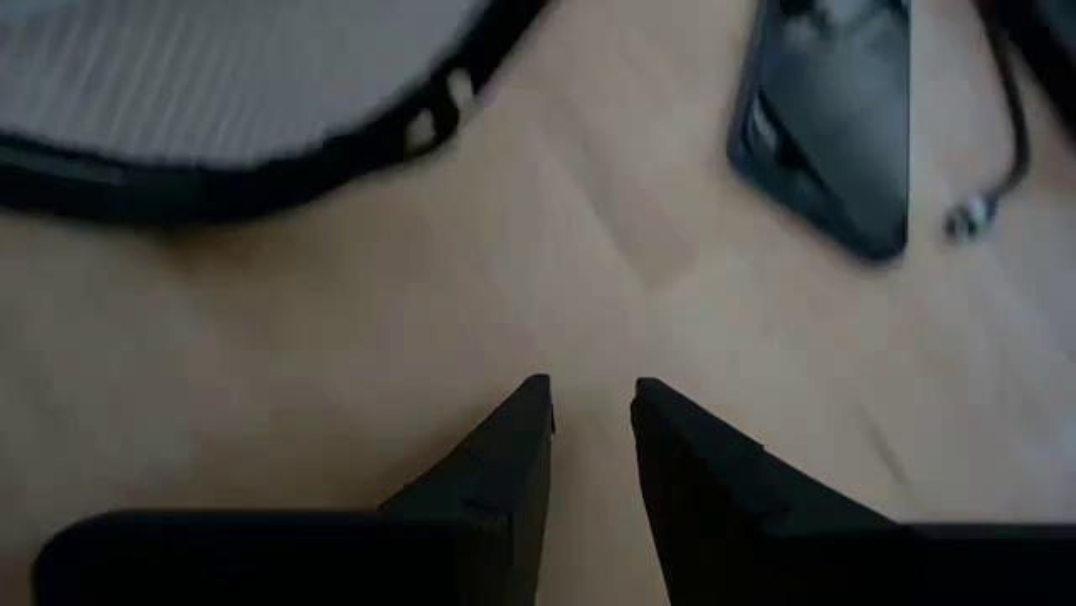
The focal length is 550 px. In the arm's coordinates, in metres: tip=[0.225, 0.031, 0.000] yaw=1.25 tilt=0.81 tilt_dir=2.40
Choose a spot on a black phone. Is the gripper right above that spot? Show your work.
Black phone: pixel (834, 116)
Spot straight below the gripper: (564, 410)
Error right in the image ≈ 0.109 m
Error up in the image ≈ 0.114 m
Image right, in the arm's axes = (cos(yaw), sin(yaw)) = (cos(1.25), sin(1.25)) = (0.315, 0.949)
Image up, in the arm's axes = (-sin(yaw), cos(yaw)) = (-0.949, 0.315)
Move = error right × image right + error up × image up = 0.109 × (0.315, 0.949) + 0.114 × (-0.949, 0.315) = (-0.074, 0.139) m
Goal = tip + move = (0.225, 0.031) + (-0.074, 0.139) = (0.151, 0.170) m
Length of the move = √((-0.074)² + 0.139²) = 0.157 m
Lined up (within 0.02 m)? 0.157 ≥ 0.02, so no
